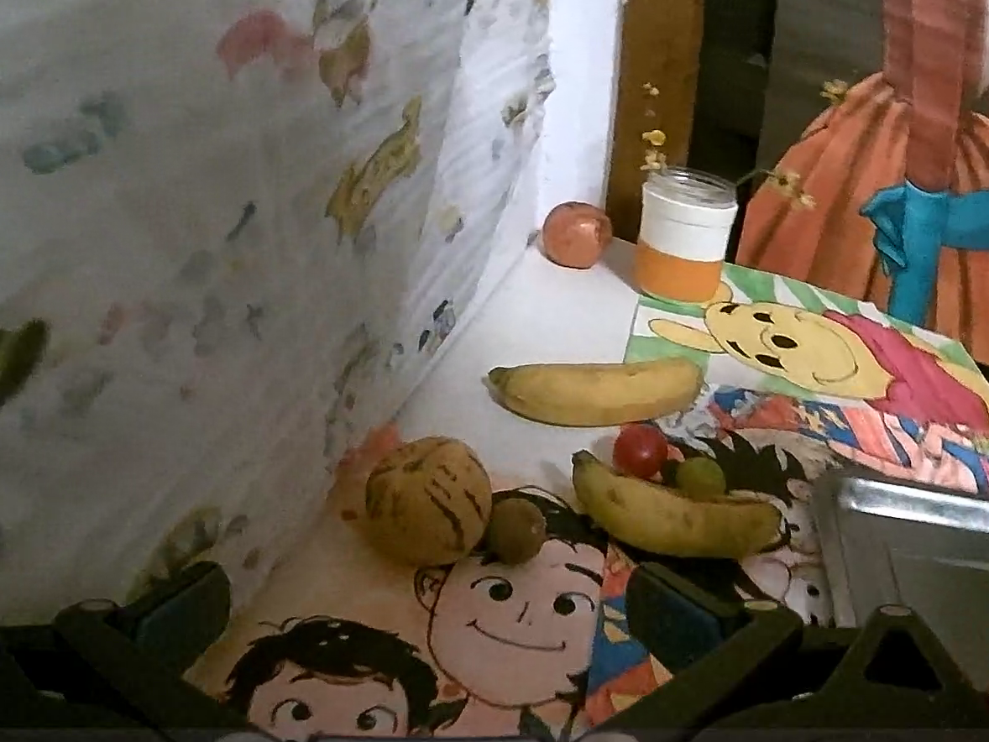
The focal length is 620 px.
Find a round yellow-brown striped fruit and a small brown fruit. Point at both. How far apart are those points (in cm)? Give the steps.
Round yellow-brown striped fruit: pixel (428, 512), depth ≈ 24.2 cm
Small brown fruit: pixel (516, 529), depth ≈ 26.4 cm
Difference across the image ≈ 4.0 cm
Depth difference = 26.4 - 24.2 = 2.2 cm
Straight-line distance = sqrt(difference across the image^2 + depth difference^2) = sqrt(4.0^2 + 2.2^2) = 4.6 cm
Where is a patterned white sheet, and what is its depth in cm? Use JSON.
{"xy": [128, 214], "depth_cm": 10.8}
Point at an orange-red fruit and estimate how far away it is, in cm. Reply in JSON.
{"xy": [578, 235], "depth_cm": 53.8}
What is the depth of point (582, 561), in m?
0.275
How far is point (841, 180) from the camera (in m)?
0.639
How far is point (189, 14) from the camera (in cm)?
10.3
